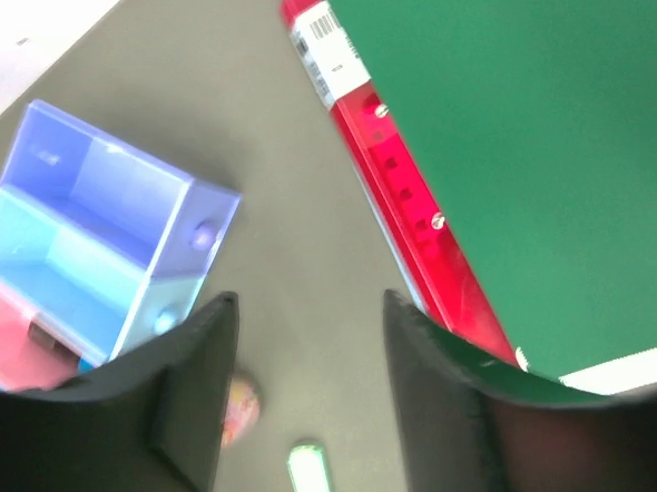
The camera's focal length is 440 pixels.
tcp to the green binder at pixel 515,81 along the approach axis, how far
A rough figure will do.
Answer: approximately 16 centimetres
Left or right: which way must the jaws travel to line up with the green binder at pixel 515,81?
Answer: right
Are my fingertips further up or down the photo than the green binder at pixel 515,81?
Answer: down
